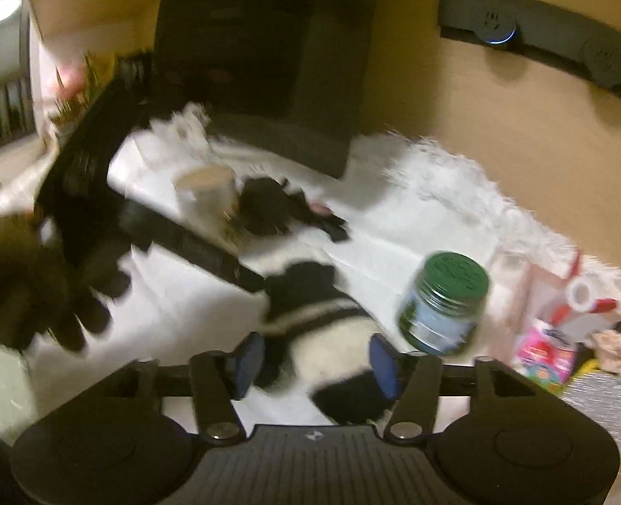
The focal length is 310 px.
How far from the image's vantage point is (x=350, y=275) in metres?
0.344

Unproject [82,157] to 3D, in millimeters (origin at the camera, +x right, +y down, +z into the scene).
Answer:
(-131, -56, 138)

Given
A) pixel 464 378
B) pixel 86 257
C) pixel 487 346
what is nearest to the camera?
pixel 464 378

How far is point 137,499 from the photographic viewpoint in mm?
33

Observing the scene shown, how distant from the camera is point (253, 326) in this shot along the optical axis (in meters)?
0.279

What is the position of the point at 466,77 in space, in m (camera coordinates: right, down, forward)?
(0.192, -0.221, 0.309)

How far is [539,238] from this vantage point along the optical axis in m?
0.287

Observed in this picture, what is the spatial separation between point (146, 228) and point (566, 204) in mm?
398

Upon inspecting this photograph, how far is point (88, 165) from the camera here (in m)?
0.141

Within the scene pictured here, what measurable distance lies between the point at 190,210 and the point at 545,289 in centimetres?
39.9

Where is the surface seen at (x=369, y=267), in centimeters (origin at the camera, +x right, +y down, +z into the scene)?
(6.9, 1.7, 36.1)

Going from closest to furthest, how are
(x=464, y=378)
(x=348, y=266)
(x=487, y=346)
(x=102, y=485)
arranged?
(x=102, y=485)
(x=464, y=378)
(x=487, y=346)
(x=348, y=266)

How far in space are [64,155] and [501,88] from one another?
0.419 metres

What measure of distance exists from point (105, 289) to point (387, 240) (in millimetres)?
302

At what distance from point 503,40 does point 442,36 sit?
9.4 cm

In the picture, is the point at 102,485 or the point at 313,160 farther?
the point at 313,160

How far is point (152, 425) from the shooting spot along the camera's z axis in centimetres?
5.3

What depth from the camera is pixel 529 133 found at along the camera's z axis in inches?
10.76

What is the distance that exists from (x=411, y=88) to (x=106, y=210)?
39.7 centimetres

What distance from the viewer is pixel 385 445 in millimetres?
51

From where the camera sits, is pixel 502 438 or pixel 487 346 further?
pixel 487 346

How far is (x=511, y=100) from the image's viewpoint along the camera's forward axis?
27.7 cm

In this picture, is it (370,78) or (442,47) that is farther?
(370,78)
